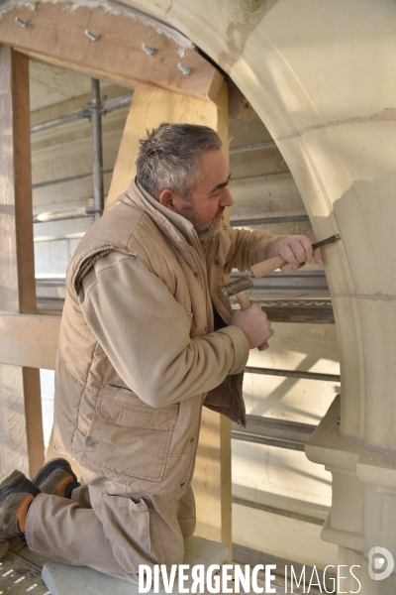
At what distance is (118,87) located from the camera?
13.3 ft

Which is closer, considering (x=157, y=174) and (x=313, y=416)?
(x=157, y=174)

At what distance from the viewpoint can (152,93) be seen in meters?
2.29

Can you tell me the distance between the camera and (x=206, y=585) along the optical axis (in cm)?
159

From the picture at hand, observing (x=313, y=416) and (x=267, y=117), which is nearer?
(x=267, y=117)

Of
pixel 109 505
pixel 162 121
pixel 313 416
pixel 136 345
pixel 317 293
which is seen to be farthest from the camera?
pixel 313 416

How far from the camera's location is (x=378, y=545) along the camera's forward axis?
1.65 m

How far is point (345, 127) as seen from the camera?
1550 mm

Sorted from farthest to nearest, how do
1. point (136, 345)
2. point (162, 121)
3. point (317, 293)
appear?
1. point (317, 293)
2. point (162, 121)
3. point (136, 345)

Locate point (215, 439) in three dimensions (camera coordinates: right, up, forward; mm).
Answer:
(87, -709, 2262)

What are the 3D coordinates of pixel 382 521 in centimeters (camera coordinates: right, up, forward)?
(67, -81, 164)

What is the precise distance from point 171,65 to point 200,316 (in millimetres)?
1275

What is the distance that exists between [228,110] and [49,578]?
2212 millimetres

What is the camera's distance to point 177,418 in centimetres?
156

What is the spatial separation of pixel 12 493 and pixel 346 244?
161 centimetres

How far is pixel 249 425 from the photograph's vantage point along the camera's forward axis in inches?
147

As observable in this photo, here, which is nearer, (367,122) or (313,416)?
(367,122)

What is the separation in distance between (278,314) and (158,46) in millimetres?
1445

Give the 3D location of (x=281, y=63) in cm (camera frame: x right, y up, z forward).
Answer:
(30, 84, 163)

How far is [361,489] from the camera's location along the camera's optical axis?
1.70 m

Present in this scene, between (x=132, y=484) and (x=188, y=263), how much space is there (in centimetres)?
78

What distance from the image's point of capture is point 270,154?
140 inches

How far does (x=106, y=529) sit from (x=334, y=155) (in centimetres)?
153
